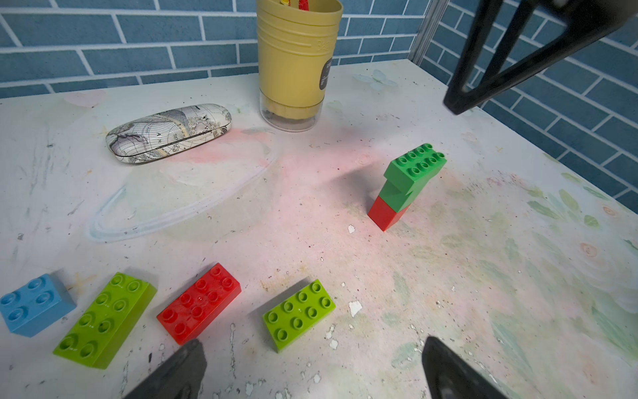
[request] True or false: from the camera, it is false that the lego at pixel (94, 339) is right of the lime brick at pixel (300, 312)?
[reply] true
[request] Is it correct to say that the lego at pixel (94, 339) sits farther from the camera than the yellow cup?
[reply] no
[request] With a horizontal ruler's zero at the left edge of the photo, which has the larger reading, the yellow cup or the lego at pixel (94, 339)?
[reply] the yellow cup
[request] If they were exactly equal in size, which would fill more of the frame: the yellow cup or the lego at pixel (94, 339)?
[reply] the lego
